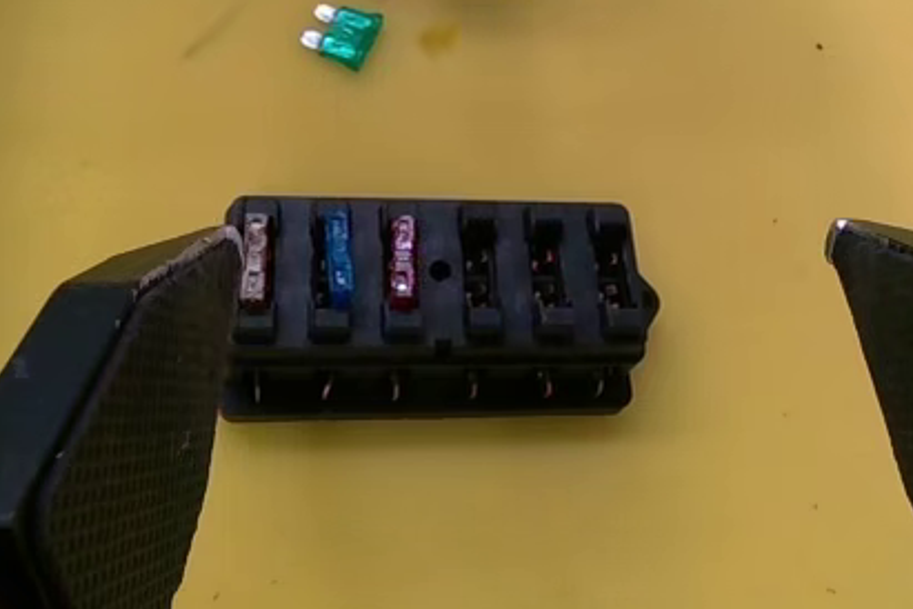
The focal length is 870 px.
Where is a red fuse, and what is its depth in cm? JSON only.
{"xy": [405, 227], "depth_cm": 17.9}
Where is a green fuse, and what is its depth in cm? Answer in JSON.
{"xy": [352, 36], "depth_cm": 23.2}
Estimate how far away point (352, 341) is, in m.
0.17
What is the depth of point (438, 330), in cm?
17.2
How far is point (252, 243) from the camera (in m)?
0.17
